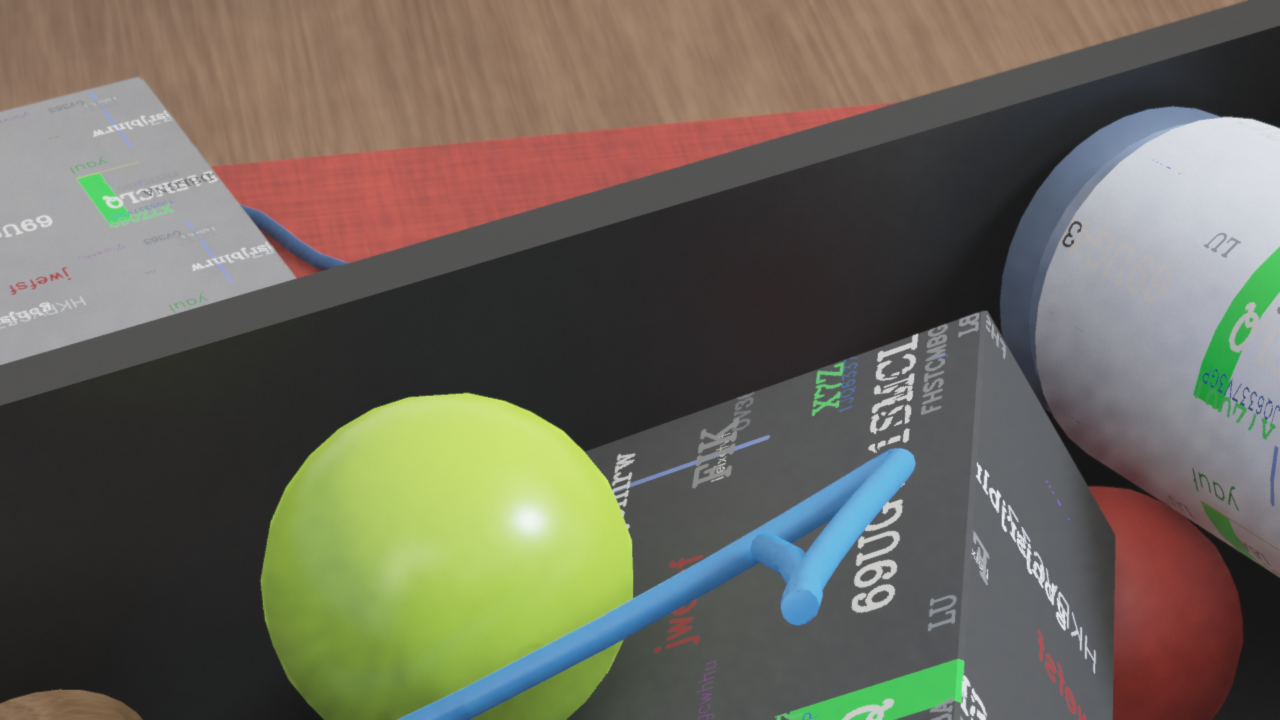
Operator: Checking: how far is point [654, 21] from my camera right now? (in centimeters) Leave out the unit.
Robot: 273.5
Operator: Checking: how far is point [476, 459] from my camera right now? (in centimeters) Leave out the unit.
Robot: 62.2
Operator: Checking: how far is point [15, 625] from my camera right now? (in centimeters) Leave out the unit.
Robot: 69.2
